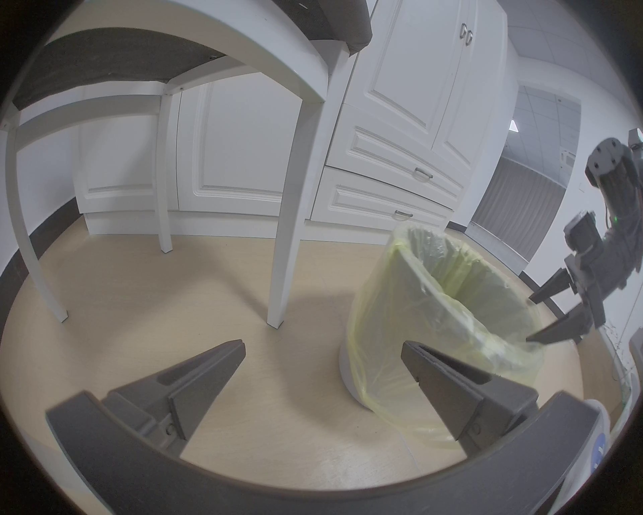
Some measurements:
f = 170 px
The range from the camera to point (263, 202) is 47.8 centimeters.
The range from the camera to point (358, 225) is 64.6 centimeters.
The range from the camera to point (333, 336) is 33.1 centimeters.
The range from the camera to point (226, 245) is 47.4 centimeters.
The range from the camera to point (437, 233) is 24.5 centimeters.
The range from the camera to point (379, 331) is 14.9 centimeters.
